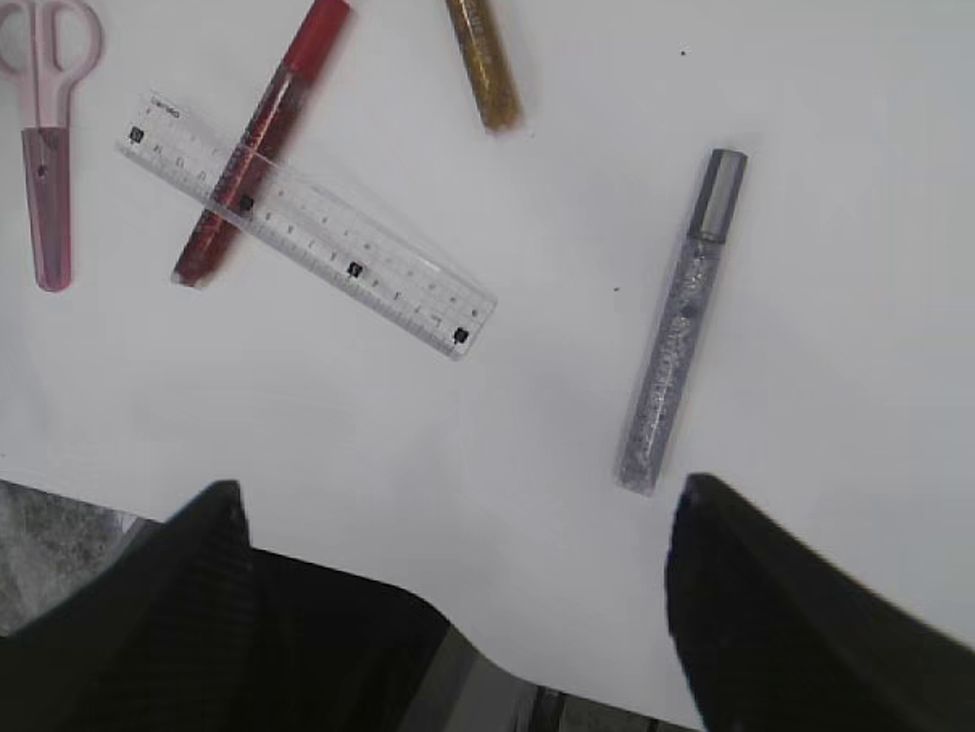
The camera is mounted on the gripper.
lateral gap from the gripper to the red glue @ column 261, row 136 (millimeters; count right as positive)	-71
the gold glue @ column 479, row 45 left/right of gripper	right
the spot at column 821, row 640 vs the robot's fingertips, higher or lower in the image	lower
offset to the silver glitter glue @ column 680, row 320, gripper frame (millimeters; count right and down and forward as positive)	85, 41, 162
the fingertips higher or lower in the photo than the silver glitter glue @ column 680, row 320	lower
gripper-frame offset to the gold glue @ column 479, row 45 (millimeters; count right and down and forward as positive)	13, -49, 207
